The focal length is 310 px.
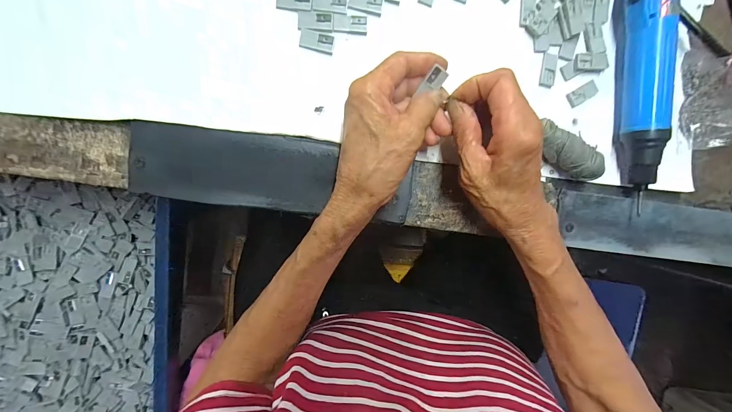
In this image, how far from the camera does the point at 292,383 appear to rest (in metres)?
0.21

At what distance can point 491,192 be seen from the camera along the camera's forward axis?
0.702 feet

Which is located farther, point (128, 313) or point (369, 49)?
point (128, 313)

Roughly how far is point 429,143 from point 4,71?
392mm

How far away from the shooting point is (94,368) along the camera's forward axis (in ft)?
1.21

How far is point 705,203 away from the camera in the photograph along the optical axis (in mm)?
305

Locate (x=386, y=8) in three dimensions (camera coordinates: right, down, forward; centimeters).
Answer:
(1.7, -16.3, 25.5)

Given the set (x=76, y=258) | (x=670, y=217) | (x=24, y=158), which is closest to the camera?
(x=24, y=158)

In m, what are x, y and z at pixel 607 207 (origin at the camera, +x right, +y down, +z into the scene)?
(0.223, 0.001, 0.285)

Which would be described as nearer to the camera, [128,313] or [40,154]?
[40,154]

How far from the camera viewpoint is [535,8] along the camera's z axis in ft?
0.88

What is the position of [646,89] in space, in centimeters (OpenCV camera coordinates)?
(23.9, -9.9, 26.3)

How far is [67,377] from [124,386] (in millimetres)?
60

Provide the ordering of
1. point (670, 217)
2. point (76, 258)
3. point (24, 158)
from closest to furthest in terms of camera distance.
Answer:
point (24, 158) < point (670, 217) < point (76, 258)

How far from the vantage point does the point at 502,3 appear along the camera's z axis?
267 mm

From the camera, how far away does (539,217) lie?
0.734ft

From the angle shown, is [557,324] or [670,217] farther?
[670,217]

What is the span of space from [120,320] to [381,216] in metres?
0.34

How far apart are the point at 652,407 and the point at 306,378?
0.868 ft

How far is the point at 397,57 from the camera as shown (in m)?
0.21

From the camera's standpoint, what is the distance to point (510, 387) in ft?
0.75

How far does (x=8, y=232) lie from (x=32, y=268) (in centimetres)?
5.6

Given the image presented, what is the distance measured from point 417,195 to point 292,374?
0.548 feet
